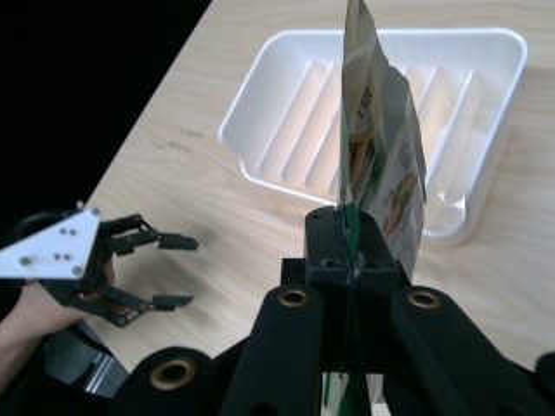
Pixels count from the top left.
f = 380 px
1. Give me the depth of the white ribbed tray near (278, 108).
386 mm
2. Give me the depth of the green-printed pouch near (380, 163).
129 mm
3. Give me the depth of the spot at (446, 186).
313 mm
